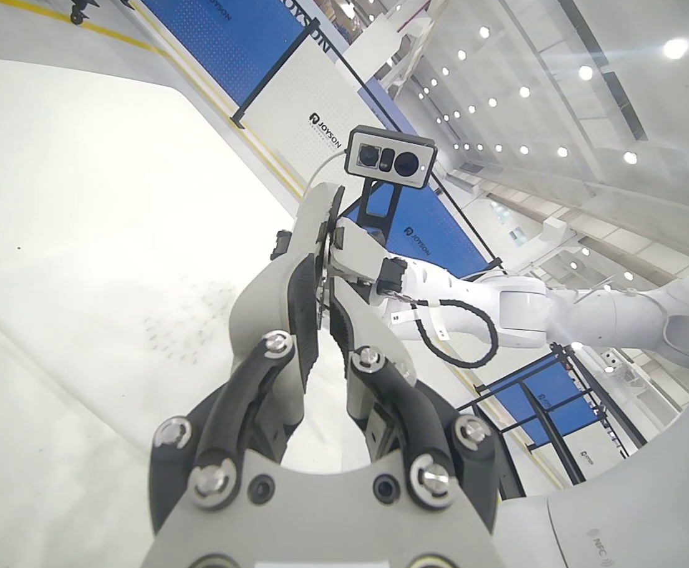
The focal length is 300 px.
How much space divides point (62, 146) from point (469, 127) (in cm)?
967.5

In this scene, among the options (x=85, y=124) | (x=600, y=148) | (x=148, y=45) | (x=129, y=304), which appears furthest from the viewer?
(x=600, y=148)

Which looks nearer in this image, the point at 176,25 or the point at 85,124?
the point at 85,124

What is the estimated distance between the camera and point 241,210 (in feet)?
1.685

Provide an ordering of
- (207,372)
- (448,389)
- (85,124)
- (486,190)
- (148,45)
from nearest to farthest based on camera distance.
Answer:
1. (207,372)
2. (85,124)
3. (148,45)
4. (448,389)
5. (486,190)

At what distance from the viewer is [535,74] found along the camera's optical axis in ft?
18.774

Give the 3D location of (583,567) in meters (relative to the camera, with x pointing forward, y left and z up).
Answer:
(0.289, -0.255, -0.301)

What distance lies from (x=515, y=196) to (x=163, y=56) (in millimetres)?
7533

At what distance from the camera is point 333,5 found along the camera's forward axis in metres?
6.905

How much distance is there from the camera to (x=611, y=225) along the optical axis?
615.5 centimetres

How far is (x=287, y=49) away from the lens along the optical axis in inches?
98.67

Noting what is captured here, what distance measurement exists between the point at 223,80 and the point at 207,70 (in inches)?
6.71

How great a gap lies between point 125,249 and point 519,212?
8.059 metres

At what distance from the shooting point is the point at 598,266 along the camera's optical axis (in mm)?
6225

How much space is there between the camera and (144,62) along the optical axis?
2.091 m

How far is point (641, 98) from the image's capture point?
4512 millimetres

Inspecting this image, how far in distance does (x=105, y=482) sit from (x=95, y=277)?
0.160 metres

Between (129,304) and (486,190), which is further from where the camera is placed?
(486,190)

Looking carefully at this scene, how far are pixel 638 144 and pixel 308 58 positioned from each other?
6.044 metres

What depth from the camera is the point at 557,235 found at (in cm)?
640.8

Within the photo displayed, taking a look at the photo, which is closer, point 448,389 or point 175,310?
point 175,310

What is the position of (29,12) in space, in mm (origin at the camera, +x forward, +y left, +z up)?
(1358, 1758, 1524)

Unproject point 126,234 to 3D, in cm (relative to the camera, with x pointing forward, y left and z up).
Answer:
(28.9, 22.2, 5.0)
